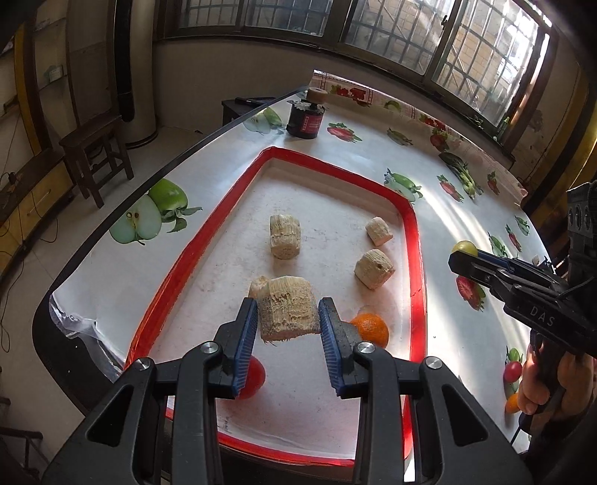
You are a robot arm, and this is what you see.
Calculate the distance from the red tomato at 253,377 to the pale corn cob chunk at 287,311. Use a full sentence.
The direct distance between the red tomato at 253,377 and the pale corn cob chunk at 287,311 works out to 0.056 meters.

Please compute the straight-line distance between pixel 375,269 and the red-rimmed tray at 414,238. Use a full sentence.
The real-world distance between pixel 375,269 and the red-rimmed tray at 414,238 is approximately 0.091 meters.

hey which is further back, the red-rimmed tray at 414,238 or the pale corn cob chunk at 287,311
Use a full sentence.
Seen from the camera, of the red-rimmed tray at 414,238 and the pale corn cob chunk at 287,311 the further one is the red-rimmed tray.

